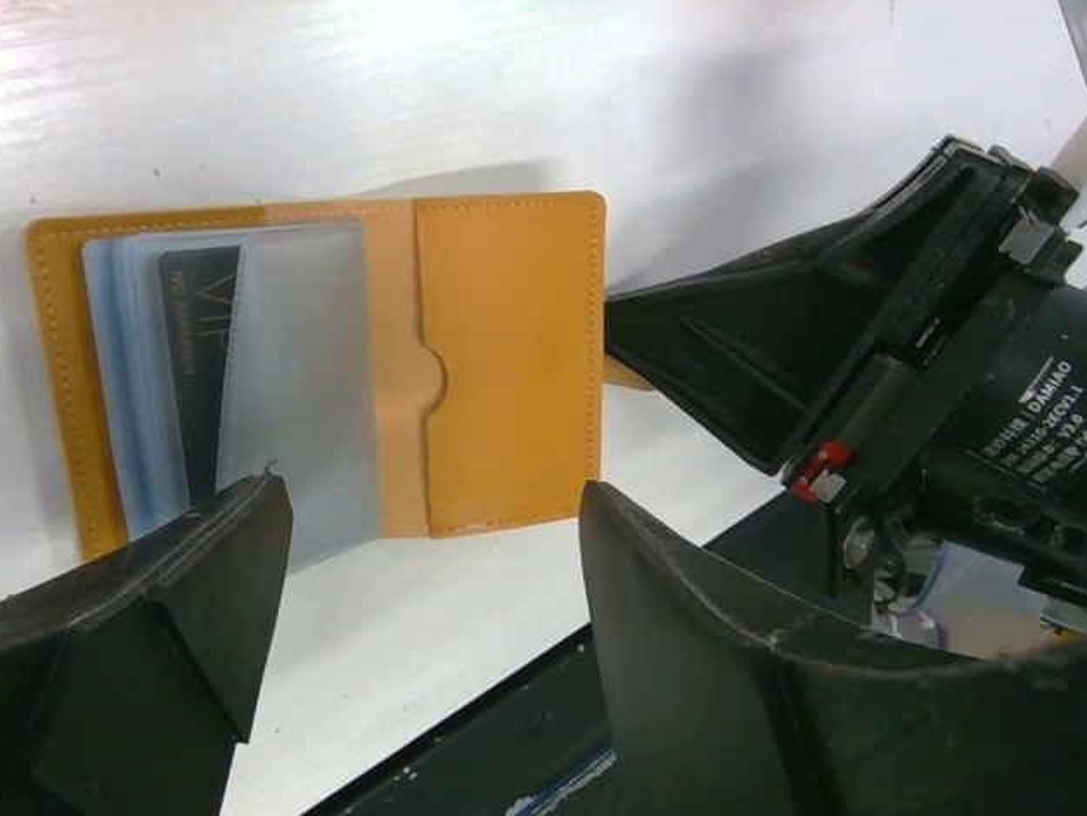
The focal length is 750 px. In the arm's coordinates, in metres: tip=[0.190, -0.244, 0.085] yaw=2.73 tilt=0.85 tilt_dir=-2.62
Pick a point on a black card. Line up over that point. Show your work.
Black card: pixel (198, 271)
Going straight down, the gripper lands at: (307, 423)
Error right in the image ≈ -0.026 m
Error up in the image ≈ 0.041 m
Image right, in the arm's axes = (cos(yaw), sin(yaw)) = (cos(2.73), sin(2.73)) = (-0.916, 0.400)
Image up, in the arm's axes = (-sin(yaw), cos(yaw)) = (-0.400, -0.916)
Move = error right · image right + error up · image up = -0.026 · (-0.916, 0.400) + 0.041 · (-0.400, -0.916) = (0.007, -0.048) m
Target = tip + move = (0.190, -0.244) + (0.007, -0.048) = (0.197, -0.292) m
Distance to move = √(0.007² + (-0.048)²) = 0.049 m
Lined up already (within 0.02 m)? 0.049 ≥ 0.02, so no
